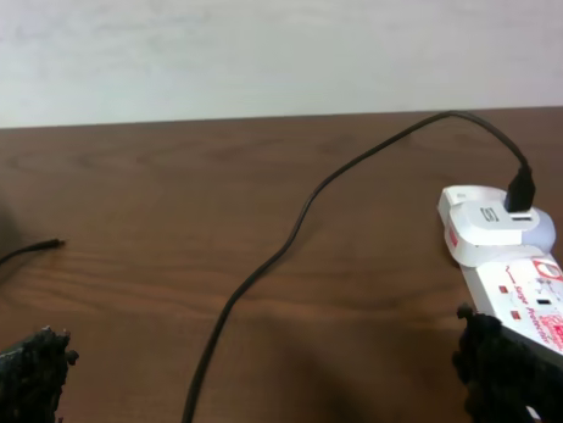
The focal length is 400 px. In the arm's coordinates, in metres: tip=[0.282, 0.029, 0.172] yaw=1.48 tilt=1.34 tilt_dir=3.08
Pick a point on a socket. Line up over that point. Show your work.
Socket: at (529, 287)
Spot straight below the gripper: below the image
Error right in the image ≈ 0.181 m
Error up in the image ≈ 0.137 m
Image right, in the arm's axes = (cos(yaw), sin(yaw)) = (cos(1.48), sin(1.48)) = (0.091, 0.996)
Image up, in the arm's axes = (-sin(yaw), cos(yaw)) = (-0.996, 0.091)
Move = error right * image right + error up * image up = 0.181 * (0.091, 0.996) + 0.137 * (-0.996, 0.091) = (-0.120, 0.193) m
New position = tip + move = (0.282, 0.029) + (-0.120, 0.193) = (0.162, 0.222) m
Length of the move = sqrt((-0.120)^2 + 0.193^2) = 0.227 m
Lined up before moving (within 0.02 m)? 0.227 >= 0.02, so no
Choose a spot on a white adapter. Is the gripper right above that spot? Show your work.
White adapter: at (489, 220)
Spot straight below the gripper: below the image
Error right in the image ≈ 0.162 m
Error up in the image ≈ 0.173 m
Image right, in the arm's axes = (cos(yaw), sin(yaw)) = (cos(1.48), sin(1.48)) = (0.091, 0.996)
Image up, in the arm's axes = (-sin(yaw), cos(yaw)) = (-0.996, 0.091)
Move = error right * image right + error up * image up = 0.162 * (0.091, 0.996) + 0.173 * (-0.996, 0.091) = (-0.158, 0.177) m
New position = tip + move = (0.282, 0.029) + (-0.158, 0.177) = (0.124, 0.206) m
Length of the move = sqrt((-0.158)^2 + 0.177^2) = 0.237 m
Lined up (within 0.02 m)? 0.237 >= 0.02, so no
